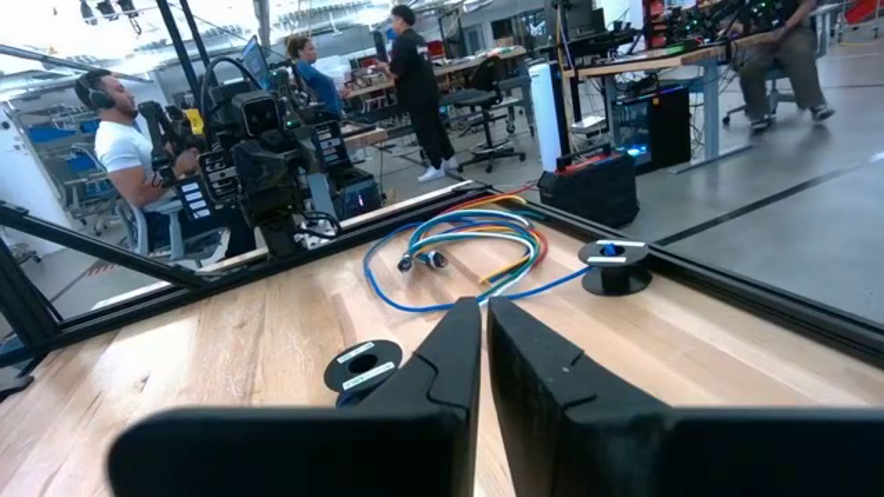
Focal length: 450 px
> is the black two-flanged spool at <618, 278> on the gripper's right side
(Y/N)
Y
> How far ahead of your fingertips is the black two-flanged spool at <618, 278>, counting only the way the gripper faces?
I'd say 12.0 inches.
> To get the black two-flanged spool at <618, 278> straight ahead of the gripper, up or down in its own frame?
Move the gripper down.
